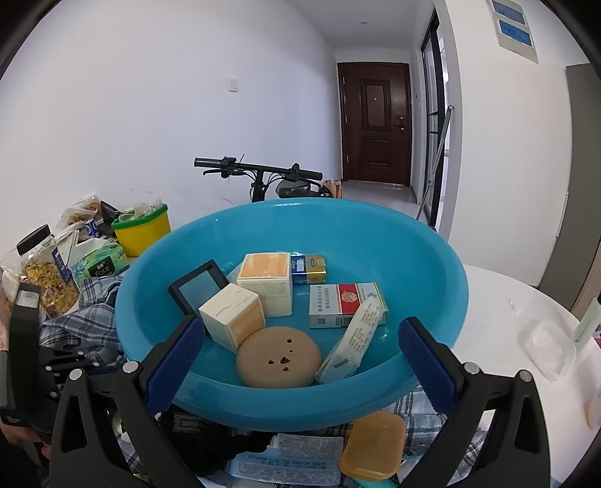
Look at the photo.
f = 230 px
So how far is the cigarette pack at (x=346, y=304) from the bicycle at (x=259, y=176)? Approximately 27.0in
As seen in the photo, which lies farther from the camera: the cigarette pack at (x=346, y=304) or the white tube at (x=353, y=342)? The cigarette pack
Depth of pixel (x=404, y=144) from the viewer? Approximately 127.1in
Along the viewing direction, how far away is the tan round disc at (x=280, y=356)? Approximately 7.9in
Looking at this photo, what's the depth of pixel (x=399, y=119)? Approximately 120.3in
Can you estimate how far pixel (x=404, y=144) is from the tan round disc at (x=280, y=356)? Approximately 156.0in
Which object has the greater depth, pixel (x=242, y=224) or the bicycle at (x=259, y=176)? The bicycle at (x=259, y=176)
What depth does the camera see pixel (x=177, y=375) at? Approximately 2.9in
